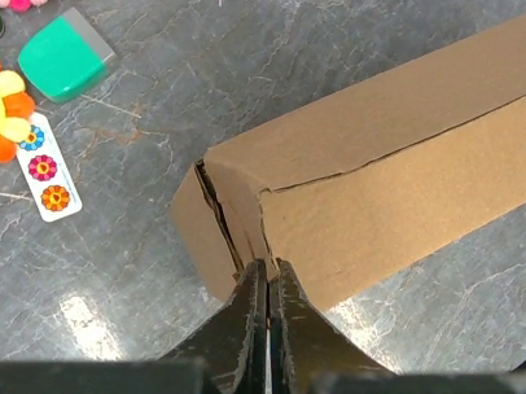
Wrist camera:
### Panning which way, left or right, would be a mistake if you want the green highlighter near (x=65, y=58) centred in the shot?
right

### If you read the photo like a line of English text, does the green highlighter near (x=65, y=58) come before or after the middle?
before

